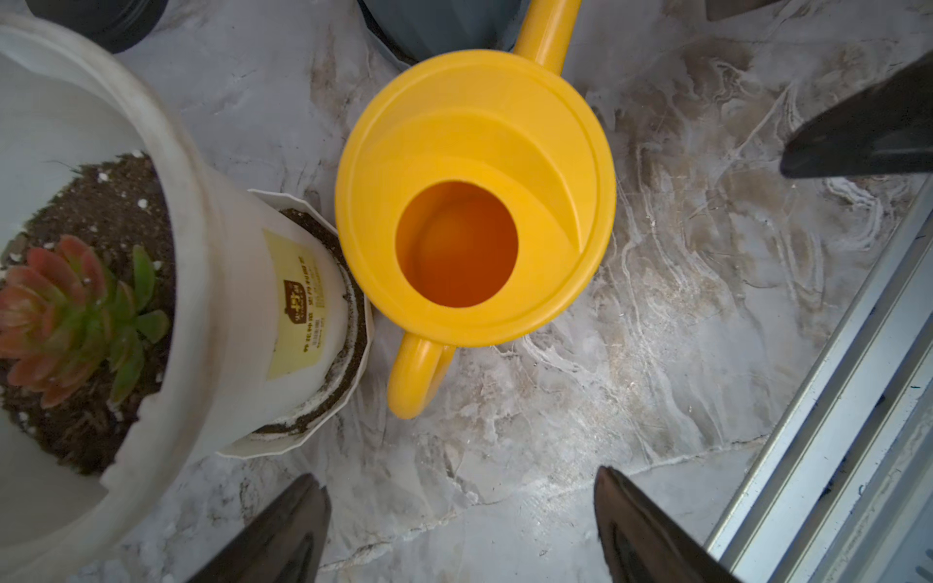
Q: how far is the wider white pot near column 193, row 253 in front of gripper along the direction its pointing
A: 2.3 cm
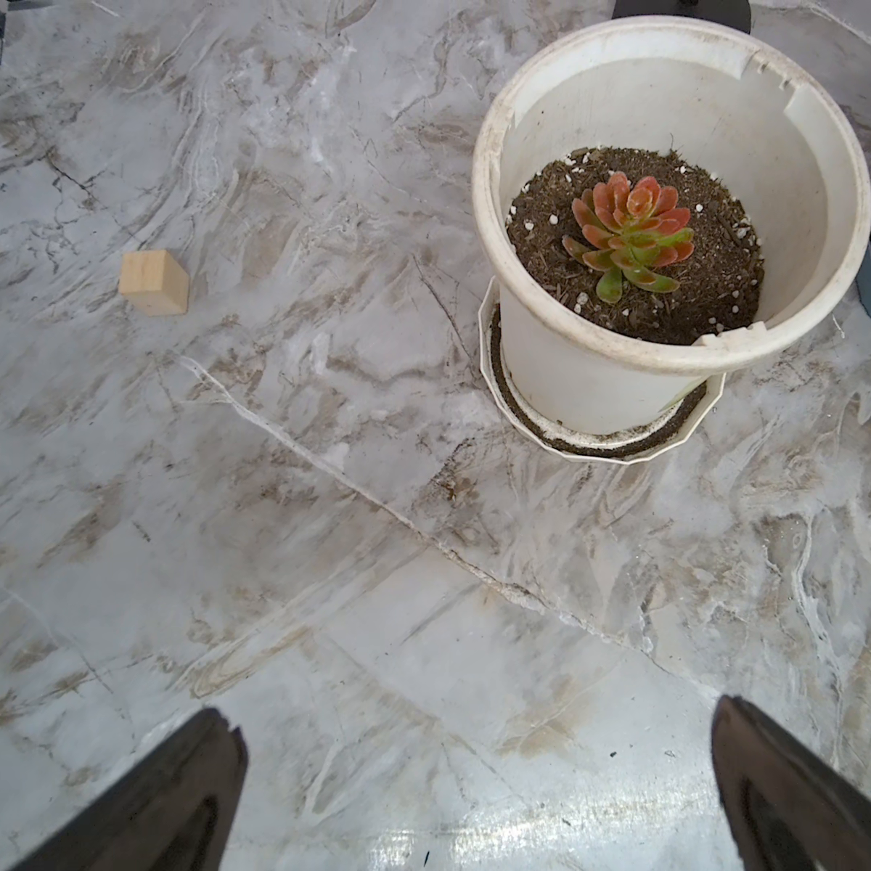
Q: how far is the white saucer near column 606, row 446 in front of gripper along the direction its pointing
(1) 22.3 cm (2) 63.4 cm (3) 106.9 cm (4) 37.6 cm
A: 1
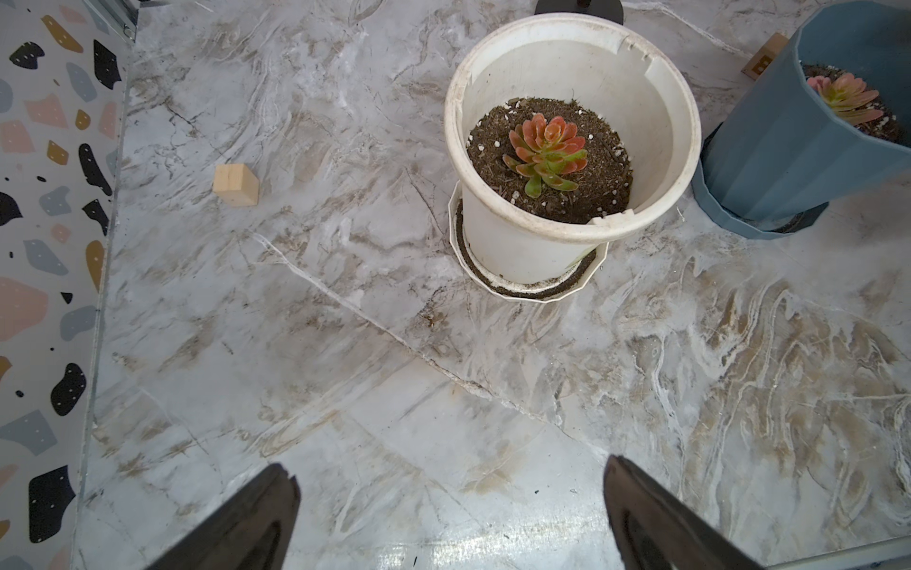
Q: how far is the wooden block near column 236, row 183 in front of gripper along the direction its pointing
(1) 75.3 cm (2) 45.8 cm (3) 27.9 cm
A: 3
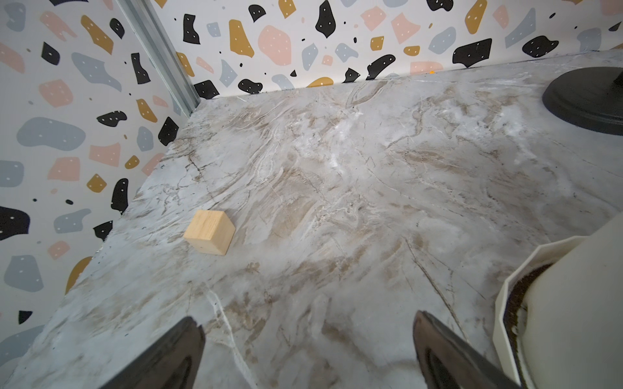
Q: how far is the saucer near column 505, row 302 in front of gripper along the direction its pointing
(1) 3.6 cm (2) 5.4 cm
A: 1
